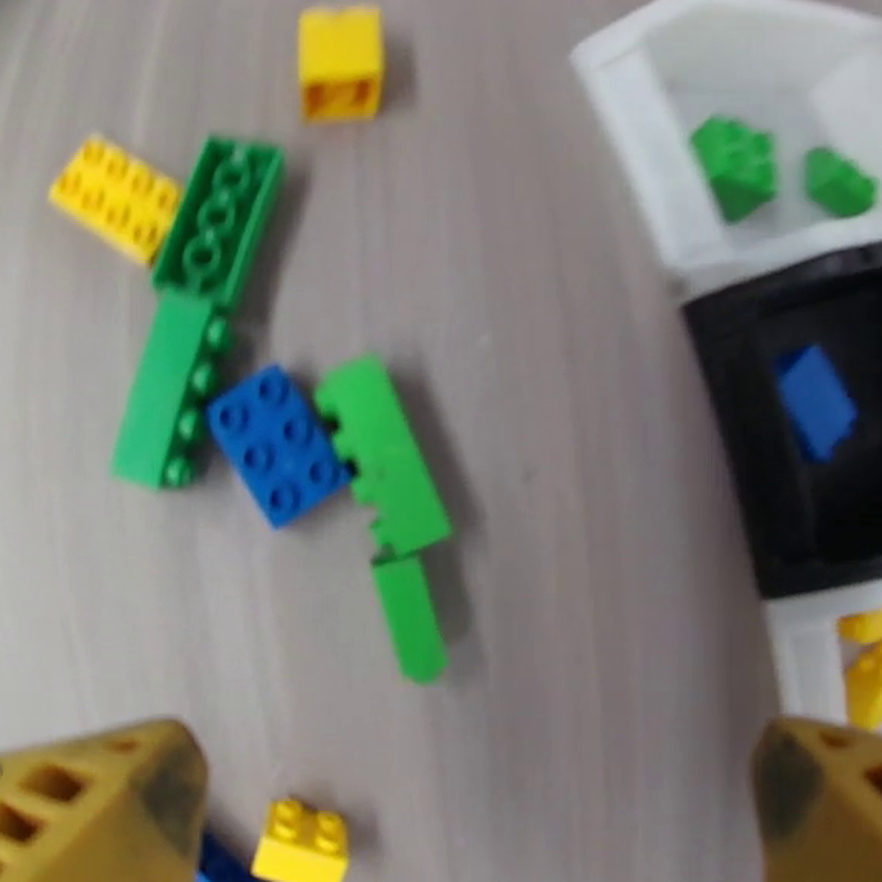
<question>If this photo were rotated 90 degrees counterclockwise, would the blue brick at 275,442 end up nearer the top or bottom?</question>
<answer>Bottom</answer>
<question>Which side of the frame, left or right, is free of the blue brick at 275,442?</question>
<answer>Right</answer>
